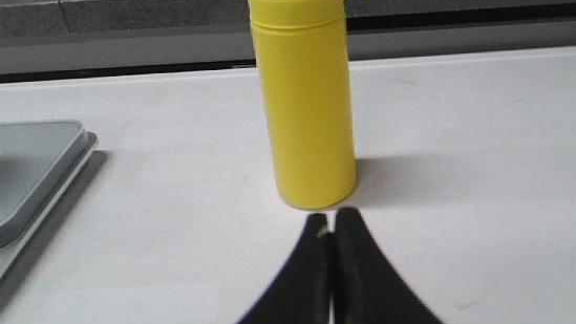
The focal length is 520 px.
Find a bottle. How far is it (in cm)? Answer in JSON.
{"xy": [297, 7], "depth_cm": 31.9}
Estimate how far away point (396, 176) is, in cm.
42.9
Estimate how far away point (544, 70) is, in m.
0.576
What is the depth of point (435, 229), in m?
0.371
